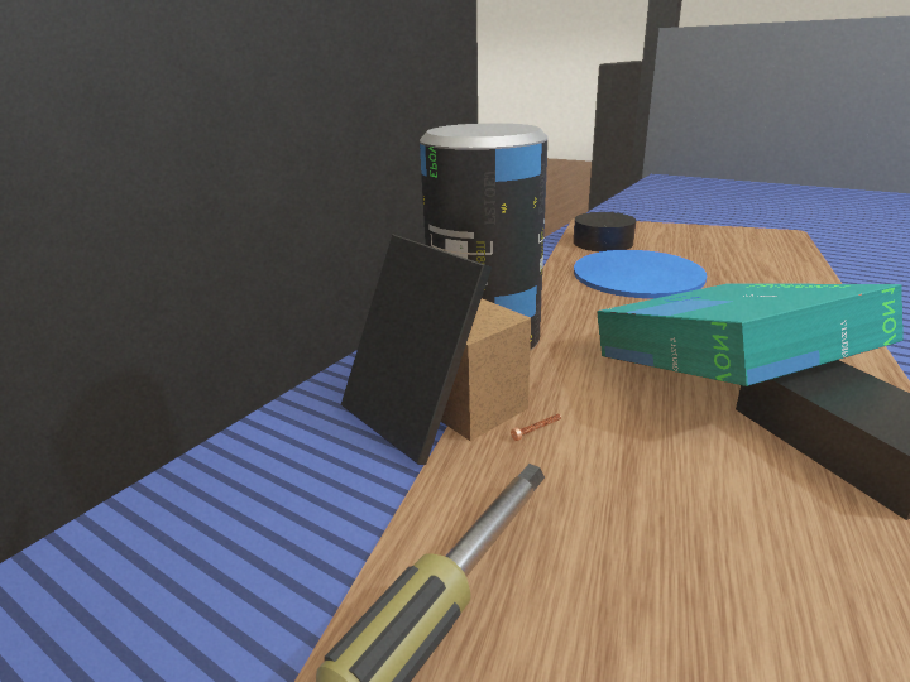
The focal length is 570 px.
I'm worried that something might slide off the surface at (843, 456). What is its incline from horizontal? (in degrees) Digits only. 90
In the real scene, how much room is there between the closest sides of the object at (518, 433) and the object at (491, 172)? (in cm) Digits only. 5.7
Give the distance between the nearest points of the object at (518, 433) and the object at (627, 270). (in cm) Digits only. 16.5
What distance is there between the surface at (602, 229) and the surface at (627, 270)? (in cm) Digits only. 6.2
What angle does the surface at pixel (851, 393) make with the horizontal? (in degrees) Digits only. 0
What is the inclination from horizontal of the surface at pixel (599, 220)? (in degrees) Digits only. 0
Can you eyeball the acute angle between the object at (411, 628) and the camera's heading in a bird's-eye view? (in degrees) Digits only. 36
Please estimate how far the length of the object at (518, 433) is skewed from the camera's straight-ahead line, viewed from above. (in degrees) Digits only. 60
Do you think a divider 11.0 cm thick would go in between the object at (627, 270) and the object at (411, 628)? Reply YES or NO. YES
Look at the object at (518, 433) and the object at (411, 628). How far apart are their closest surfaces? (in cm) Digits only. 3.2
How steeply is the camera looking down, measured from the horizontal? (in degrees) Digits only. 27
